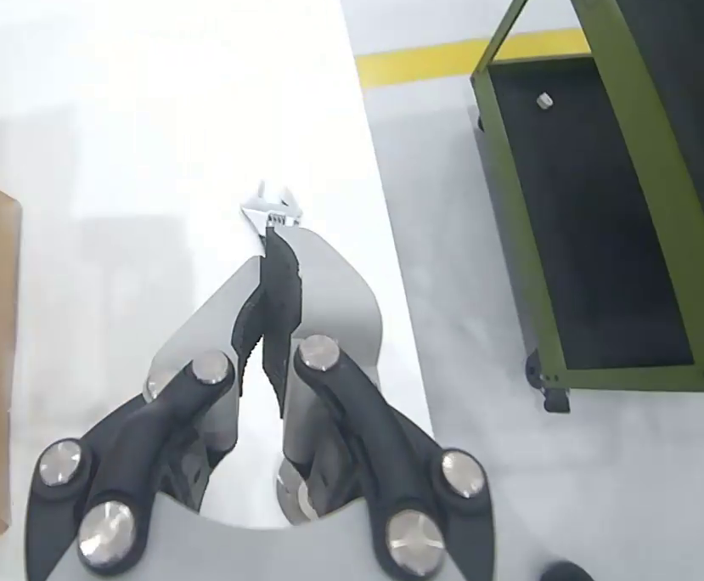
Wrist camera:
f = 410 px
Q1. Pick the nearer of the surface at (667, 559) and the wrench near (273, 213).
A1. wrench near (273, 213)

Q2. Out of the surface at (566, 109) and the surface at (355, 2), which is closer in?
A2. surface at (566, 109)

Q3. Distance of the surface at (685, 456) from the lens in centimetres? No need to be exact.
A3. 91

